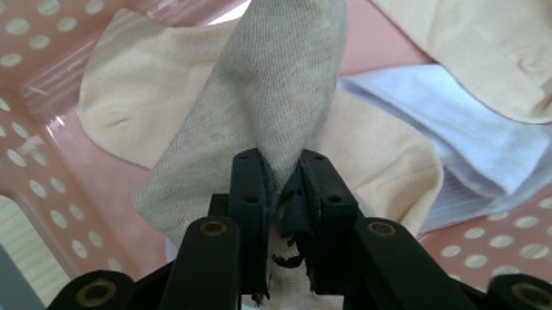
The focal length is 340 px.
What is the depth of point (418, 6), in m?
0.183
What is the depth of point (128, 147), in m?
0.170
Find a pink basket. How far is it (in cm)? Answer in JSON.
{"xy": [14, 28], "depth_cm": 13.6}
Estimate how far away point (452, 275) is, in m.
0.149
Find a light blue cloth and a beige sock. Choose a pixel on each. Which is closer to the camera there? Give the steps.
Light blue cloth: at (500, 155), depth ≈ 15.4 cm
Beige sock: at (491, 23), depth ≈ 18.3 cm
Compare the depths: 15.4 < 18.3
Answer: light blue cloth
